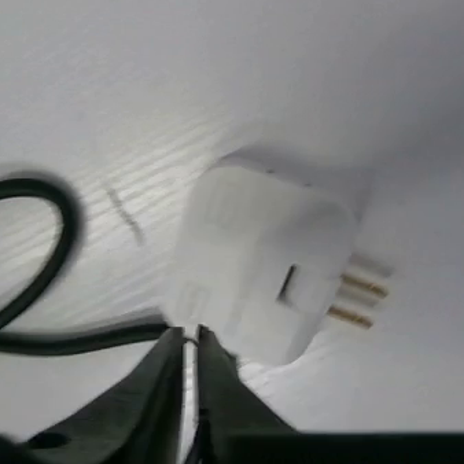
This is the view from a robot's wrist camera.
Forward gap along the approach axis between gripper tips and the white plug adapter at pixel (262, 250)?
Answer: The white plug adapter at pixel (262, 250) is 0.040 m ahead.
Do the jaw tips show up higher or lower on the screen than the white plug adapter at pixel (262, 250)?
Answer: The jaw tips are lower in the image.
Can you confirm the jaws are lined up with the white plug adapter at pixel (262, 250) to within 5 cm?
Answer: Yes.
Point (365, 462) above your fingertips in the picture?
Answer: No.
